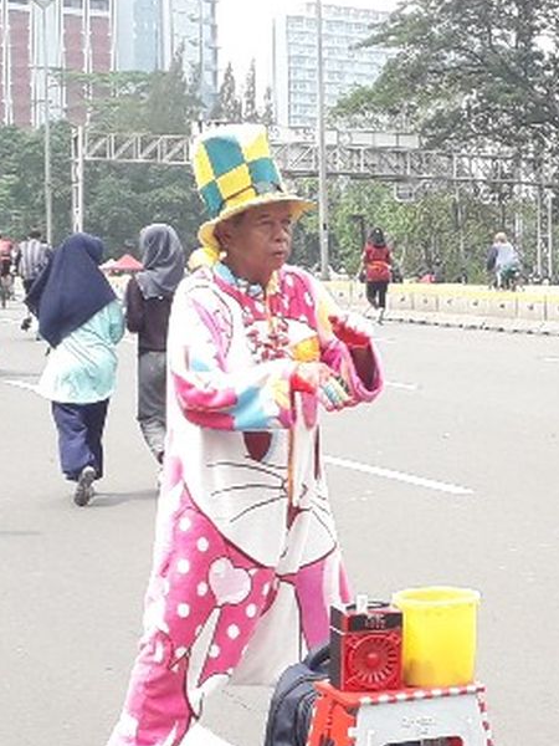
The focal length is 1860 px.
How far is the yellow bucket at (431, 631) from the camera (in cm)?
425.0
